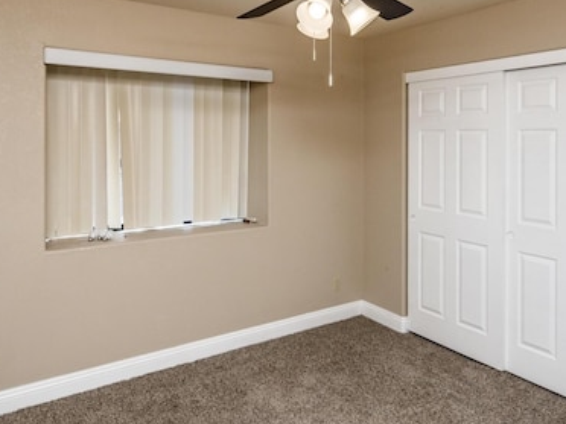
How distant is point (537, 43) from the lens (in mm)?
2849

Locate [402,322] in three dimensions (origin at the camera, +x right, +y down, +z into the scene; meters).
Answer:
(0.93, 0.86, 3.94)

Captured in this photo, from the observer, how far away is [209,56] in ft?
11.0

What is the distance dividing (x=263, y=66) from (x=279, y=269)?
1.53 meters

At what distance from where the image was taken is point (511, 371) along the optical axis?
3.24 meters

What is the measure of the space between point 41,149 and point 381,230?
257 centimetres

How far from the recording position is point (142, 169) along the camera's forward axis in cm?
344

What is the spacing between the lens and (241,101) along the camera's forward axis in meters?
3.81

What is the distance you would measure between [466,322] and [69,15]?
3.22 meters

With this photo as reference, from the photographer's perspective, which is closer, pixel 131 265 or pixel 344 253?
pixel 131 265

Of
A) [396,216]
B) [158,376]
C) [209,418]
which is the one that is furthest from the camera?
[396,216]

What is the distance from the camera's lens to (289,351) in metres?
3.61

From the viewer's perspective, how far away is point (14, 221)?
2797mm

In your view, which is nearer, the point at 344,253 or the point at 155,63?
the point at 155,63

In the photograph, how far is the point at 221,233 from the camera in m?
3.54

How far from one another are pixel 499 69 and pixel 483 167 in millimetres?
647

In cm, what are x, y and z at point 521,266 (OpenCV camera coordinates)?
(151, 34, 315)

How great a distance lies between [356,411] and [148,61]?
241cm

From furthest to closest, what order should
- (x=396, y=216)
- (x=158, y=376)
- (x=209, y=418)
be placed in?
(x=396, y=216) > (x=158, y=376) > (x=209, y=418)

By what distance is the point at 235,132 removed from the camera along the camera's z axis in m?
3.82

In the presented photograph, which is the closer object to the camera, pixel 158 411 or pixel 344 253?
pixel 158 411

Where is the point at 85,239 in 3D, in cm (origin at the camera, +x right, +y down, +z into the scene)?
(-126, 17, 324)

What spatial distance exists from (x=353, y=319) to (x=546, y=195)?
6.17 feet
